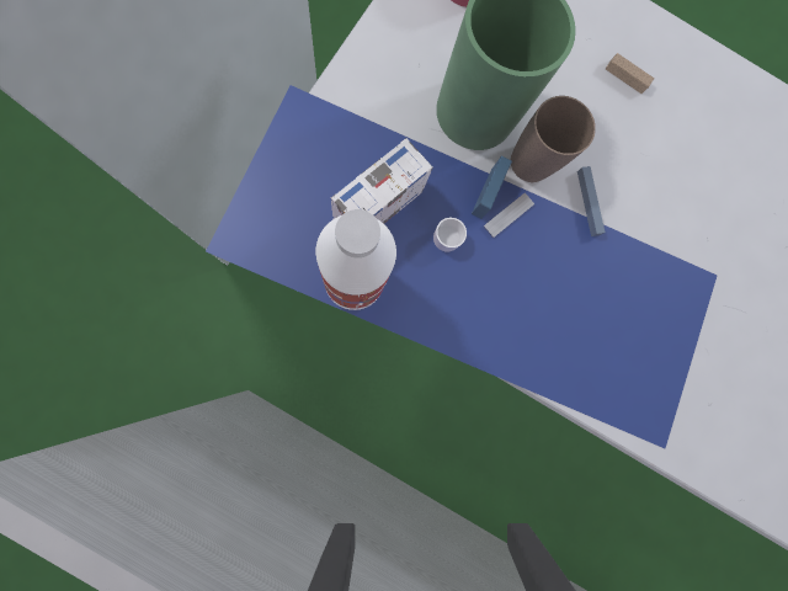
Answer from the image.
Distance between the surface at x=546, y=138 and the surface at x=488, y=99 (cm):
13
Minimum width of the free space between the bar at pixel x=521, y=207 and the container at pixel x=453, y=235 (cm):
3
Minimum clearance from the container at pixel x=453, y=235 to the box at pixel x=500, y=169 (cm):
2
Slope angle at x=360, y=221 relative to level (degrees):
0
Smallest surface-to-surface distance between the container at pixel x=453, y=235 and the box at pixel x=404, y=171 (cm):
4
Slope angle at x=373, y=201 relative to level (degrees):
0
